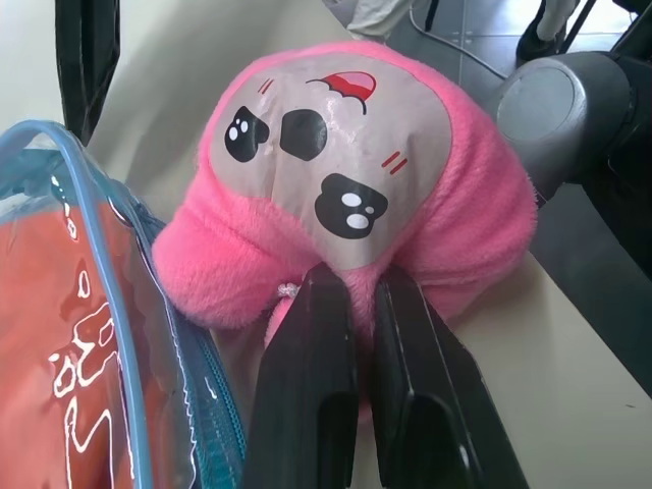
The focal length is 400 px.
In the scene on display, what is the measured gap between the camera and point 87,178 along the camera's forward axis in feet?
0.354

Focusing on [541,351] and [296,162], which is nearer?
[296,162]

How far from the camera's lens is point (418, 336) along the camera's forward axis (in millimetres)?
65

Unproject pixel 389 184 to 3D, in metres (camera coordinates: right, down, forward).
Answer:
(0.012, -0.012, 0.076)

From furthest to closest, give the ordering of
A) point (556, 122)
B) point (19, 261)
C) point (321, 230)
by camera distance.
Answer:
1. point (556, 122)
2. point (19, 261)
3. point (321, 230)

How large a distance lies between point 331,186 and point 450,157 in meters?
0.026

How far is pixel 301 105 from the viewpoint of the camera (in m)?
0.082

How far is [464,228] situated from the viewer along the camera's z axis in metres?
0.086

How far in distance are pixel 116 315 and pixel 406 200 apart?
7.2 cm

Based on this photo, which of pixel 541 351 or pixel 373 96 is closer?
pixel 373 96

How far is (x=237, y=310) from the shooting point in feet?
0.318

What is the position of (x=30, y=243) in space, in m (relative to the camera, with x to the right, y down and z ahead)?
(-0.089, -0.001, 0.120)

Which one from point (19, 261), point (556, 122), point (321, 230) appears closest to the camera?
point (321, 230)

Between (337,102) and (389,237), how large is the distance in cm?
2.9

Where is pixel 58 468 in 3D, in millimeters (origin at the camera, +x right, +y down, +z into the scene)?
(-61, 51, 91)

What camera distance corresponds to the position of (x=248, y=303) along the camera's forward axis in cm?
9.6

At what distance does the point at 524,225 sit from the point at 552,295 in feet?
0.172

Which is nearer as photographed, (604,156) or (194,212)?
(194,212)

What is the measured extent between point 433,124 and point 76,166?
9.4 centimetres

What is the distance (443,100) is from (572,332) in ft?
0.281

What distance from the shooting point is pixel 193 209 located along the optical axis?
99mm

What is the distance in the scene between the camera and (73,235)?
0.111 meters

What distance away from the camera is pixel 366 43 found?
9.5 cm
